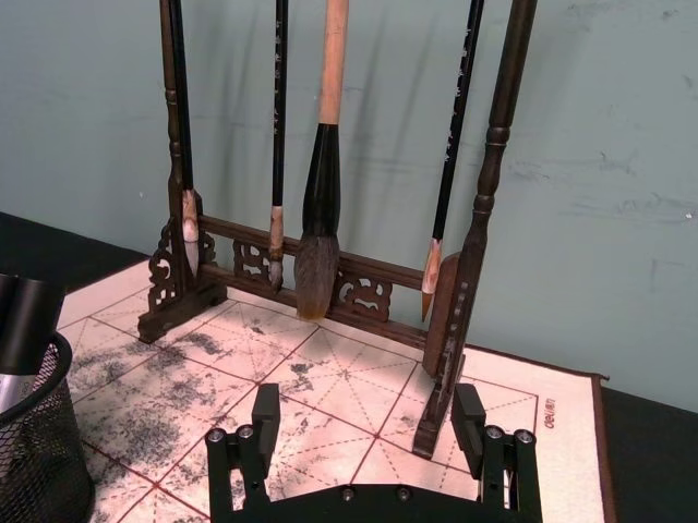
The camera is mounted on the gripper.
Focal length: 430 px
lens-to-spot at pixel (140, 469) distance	25.5 cm
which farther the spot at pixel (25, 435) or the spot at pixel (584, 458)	the spot at pixel (584, 458)
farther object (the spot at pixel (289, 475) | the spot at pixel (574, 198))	the spot at pixel (574, 198)
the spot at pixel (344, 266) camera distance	31.3 cm
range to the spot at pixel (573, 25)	30.1 cm
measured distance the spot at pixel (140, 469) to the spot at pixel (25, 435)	9.3 cm
